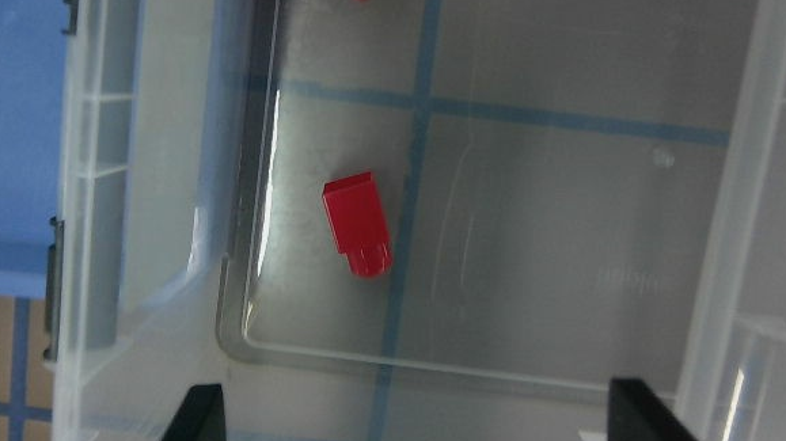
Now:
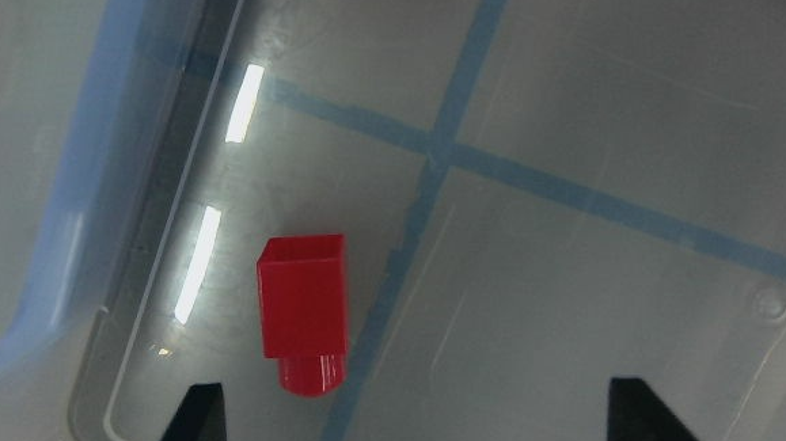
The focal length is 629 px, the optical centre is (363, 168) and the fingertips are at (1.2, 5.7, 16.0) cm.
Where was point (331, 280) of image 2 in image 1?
[371, 196]
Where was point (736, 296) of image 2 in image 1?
[640, 157]
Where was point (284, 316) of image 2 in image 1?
[345, 224]
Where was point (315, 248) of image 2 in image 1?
[356, 179]
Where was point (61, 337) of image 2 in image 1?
[208, 274]
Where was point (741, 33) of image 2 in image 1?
out of view
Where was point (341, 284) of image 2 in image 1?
[376, 196]
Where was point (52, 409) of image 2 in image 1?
[207, 328]
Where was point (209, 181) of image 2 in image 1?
[278, 155]
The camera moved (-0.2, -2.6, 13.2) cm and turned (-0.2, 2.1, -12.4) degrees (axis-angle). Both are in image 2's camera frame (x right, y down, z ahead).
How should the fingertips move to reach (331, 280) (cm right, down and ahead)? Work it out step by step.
Same point in image 1: (371, 196)
Lens distortion: small
With the camera's turn undone = (371, 196) rotated by (0.2, -2.1, 12.4) degrees = (342, 192)
Disparity in y = 192 − 280 = -88 px
Pixels from centre = 192 − 168 = 24 px
Depth = (focal length × move down − pixels from centre × move ahead) / disparity = (629 × (-2.6) − 24 × 13.2) / (-88) = (-1635.4 − 316.8) / (-88) = -1952.2 / (-88) = 22.2 cm
Right of the camera = (x − centre x) × depth / focal length = (331 − 363) × 22.2 / 629 = -1.1 cm
Down from the camera = (y − centre y) × depth / focal length = (280 − 168) × 22.2 / 629 = 4.0 cm
From the fingertips = (right, down, depth) − fingertips = (-1.1, 4.0, 22.2) − (1.2, 5.7, 16.0) = (-2.3, -1.7, 6.2) cm
Between the fingers? no
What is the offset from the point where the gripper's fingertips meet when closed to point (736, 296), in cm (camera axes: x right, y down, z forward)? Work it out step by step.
Same point in image 1: (640, 157)
Lens distortion: small
With the camera's turn undone = (640, 157) rotated by (0.2, -2.1, 12.4) degrees = (609, 211)
Disparity in x = 609 − 736 = -127 px
Pixels from centre = 609 − 363 = 246 px
Depth = (focal length × move right − pixels from centre × move ahead) / disparity = (629 × (-0.2) − 246 × 13.2) / (-127) = (-125.8 − 3247.2) / (-127) = -3373 / (-127) = 26.6 cm
Right of the camera = (x − centre x) × depth / focal length = (736 − 363) × 26.6 / 629 = 15.8 cm
Down from the camera = (y − centre y) × depth / focal length = (296 − 168) × 26.6 / 629 = 5.4 cm
From the fingertips = (right, down, depth) − fingertips = (15.8, 5.4, 26.6) − (1.2, 5.7, 16.0) = (14.6, -0.3, 10.6) cm
Between the fingers? no
